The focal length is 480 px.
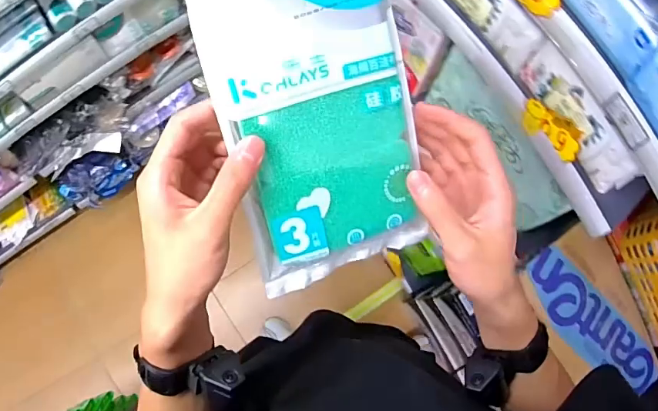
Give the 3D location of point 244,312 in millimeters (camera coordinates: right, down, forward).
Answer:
(-290, 380, 1638)

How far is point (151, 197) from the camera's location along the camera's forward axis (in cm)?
28.9

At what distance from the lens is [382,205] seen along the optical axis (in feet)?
1.16

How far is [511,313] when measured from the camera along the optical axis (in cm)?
35.6

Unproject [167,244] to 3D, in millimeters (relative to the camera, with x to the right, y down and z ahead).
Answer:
(-101, 25, 289)

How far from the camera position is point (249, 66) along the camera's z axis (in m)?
0.28

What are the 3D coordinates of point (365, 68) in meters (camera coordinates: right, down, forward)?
(0.026, -0.089, 0.303)

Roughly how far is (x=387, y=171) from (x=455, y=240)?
0.07 meters

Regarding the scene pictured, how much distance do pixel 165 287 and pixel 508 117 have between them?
635mm

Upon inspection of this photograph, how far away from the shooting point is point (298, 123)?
0.30 meters

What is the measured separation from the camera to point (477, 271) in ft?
1.10

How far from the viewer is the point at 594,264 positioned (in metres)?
0.85

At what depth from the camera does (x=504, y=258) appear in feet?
1.10

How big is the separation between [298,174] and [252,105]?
0.06m

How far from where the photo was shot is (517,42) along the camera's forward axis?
58.9 centimetres
